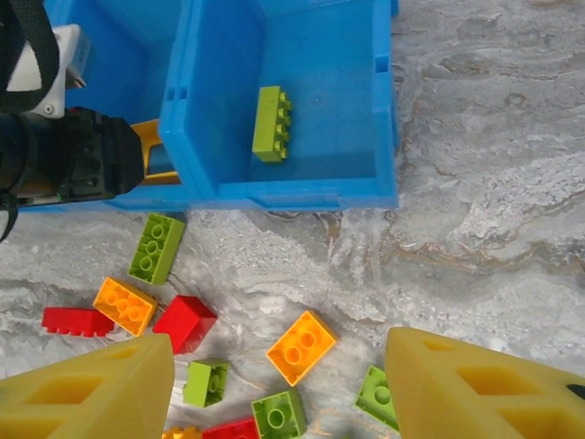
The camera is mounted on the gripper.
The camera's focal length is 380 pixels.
Input: Which way to the orange lego at (x=300, y=348) from the tool tip, left or right?
Options: right | left
Output: right
Input: Is the lime green lego at (x=273, y=122) within a radius of 10 centimetres around the gripper fingertips?
Options: No | Yes
Output: No
